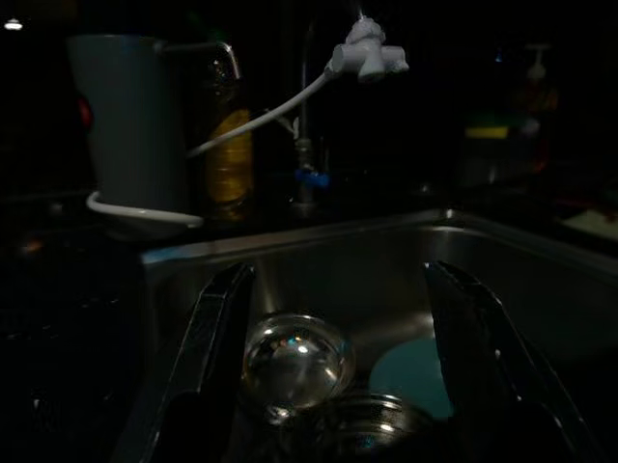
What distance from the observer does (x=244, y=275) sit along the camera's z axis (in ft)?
0.315

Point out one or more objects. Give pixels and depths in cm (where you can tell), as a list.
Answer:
- round steel bowl (294, 363): 53.7 cm
- teal plate (416, 372)

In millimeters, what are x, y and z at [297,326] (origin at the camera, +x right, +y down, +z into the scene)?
(-20, 144, 565)

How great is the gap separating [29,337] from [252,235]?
12.11 inches

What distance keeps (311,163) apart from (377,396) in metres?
0.334

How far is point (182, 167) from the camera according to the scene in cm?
51.0

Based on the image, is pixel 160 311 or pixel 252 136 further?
pixel 252 136

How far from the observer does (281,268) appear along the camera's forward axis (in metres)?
0.573

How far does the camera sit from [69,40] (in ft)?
1.406

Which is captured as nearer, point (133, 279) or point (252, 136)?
point (133, 279)

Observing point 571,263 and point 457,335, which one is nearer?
point 457,335

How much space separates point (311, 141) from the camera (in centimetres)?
59.5

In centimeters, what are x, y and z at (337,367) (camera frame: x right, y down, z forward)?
(3.4, 18.6, 51.5)

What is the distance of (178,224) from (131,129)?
4.78 inches

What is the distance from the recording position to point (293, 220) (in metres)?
0.601

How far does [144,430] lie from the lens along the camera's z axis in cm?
6.0

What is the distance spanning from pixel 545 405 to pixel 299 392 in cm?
48.0

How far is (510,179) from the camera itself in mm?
745
